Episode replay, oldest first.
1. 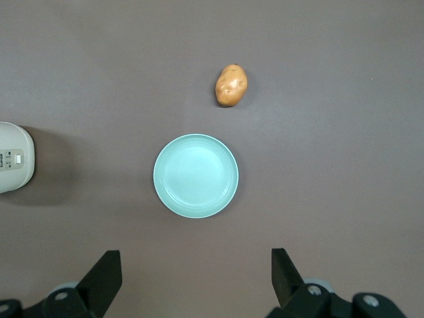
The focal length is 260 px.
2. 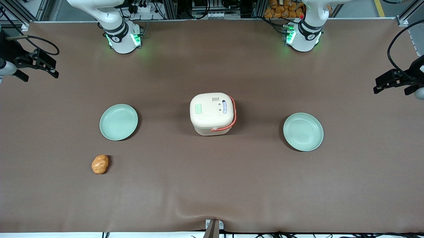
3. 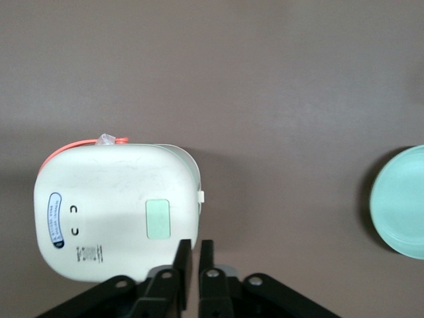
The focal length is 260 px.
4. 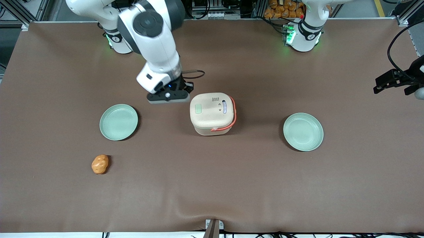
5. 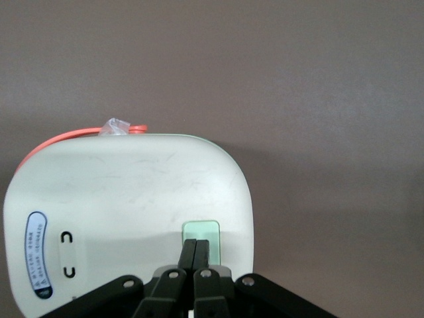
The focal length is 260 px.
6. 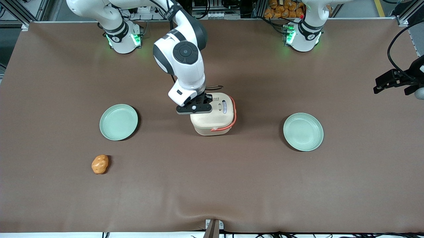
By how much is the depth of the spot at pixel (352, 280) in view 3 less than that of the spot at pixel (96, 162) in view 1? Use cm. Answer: 15.0 cm.
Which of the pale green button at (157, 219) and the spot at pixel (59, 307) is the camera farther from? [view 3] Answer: The pale green button at (157, 219).
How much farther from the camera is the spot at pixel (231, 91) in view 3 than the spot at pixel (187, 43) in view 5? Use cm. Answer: 10.6 cm.
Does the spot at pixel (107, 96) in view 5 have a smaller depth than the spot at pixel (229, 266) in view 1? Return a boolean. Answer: True
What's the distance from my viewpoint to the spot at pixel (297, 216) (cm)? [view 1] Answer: 62.3 cm.
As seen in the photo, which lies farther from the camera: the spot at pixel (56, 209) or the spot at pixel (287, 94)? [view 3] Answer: The spot at pixel (287, 94).
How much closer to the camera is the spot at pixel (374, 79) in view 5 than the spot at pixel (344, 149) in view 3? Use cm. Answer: 10.5 cm.
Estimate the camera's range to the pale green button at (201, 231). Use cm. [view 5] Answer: 17.7 cm.
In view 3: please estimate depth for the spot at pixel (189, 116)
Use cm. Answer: 45.4 cm.
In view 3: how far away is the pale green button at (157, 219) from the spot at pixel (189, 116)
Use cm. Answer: 22.6 cm.
